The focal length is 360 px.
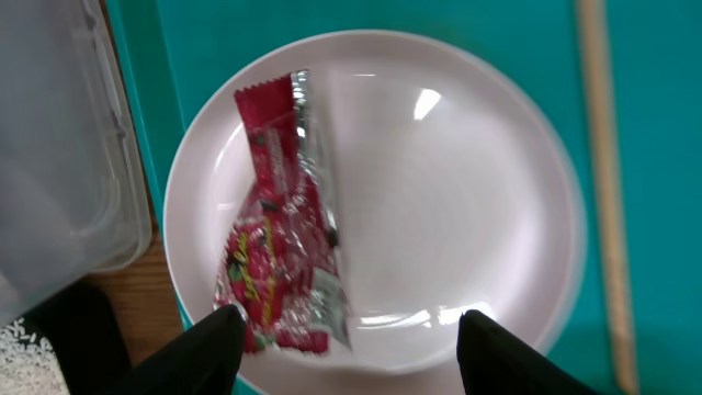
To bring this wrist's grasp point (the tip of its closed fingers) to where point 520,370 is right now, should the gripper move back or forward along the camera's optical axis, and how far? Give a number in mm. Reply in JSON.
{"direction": "back", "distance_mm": 32}

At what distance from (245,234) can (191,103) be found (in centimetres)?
7.1

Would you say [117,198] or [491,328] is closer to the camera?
[491,328]

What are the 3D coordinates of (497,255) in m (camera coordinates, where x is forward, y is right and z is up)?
(0.173, 0.071, -0.027)

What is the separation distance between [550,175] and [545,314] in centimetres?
6.5

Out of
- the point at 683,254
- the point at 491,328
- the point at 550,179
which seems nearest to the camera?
the point at 491,328

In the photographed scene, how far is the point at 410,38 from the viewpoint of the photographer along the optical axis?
0.461 feet

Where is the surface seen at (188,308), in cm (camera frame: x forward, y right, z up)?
(17.7, -8.2, -5.5)

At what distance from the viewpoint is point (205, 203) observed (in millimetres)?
173

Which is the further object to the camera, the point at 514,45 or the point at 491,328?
the point at 514,45

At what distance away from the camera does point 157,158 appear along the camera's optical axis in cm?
17.5

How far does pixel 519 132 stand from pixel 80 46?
20.7 cm

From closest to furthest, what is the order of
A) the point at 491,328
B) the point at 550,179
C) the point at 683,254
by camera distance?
the point at 491,328, the point at 550,179, the point at 683,254

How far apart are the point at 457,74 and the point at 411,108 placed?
0.025 meters

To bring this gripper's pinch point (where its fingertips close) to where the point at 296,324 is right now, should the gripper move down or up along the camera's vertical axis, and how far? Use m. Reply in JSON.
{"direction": "down", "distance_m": 0.029}

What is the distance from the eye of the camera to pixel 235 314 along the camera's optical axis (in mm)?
91

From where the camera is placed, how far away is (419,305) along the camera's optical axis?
0.185m

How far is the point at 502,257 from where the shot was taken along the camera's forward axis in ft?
0.566

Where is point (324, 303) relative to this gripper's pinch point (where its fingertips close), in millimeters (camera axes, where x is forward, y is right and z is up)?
(82, -13, -18)

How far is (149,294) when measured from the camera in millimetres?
207

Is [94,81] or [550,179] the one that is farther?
[94,81]

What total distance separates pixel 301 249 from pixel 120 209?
0.103 metres

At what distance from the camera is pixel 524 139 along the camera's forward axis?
0.148 m

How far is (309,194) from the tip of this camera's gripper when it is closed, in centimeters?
6.9

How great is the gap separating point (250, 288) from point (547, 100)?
0.538 feet

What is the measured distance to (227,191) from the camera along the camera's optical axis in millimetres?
175

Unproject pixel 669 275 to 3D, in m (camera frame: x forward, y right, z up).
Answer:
(0.174, 0.156, -0.038)
